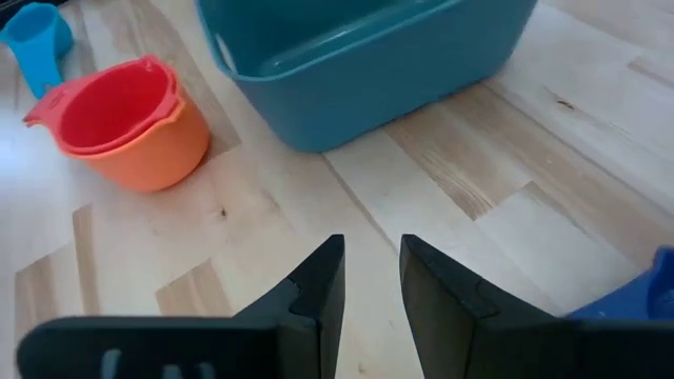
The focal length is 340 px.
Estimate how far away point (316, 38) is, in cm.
29.0
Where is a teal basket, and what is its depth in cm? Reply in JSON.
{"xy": [335, 63], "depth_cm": 16.4}
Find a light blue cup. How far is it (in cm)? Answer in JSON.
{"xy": [36, 33], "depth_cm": 36.6}
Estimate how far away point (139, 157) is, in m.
0.204
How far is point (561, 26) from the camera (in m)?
0.256
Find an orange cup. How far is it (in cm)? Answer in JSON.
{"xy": [151, 137], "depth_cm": 20.0}
